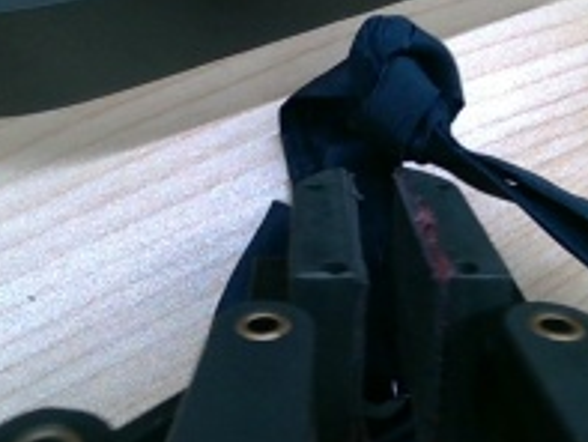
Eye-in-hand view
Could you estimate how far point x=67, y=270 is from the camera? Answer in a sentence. The depth of point x=67, y=270 is 12.1 centimetres.
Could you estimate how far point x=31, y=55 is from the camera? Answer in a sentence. The depth of point x=31, y=55 is 11.8 centimetres.
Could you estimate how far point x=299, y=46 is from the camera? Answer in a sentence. The depth of point x=299, y=46 is 14.8 centimetres.
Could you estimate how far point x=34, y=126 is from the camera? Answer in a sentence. The depth of point x=34, y=126 is 13.3 centimetres.
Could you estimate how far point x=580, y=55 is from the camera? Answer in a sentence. The depth of point x=580, y=55 is 15.6 centimetres.
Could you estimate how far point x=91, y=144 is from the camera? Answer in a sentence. The depth of point x=91, y=144 is 13.3 centimetres.
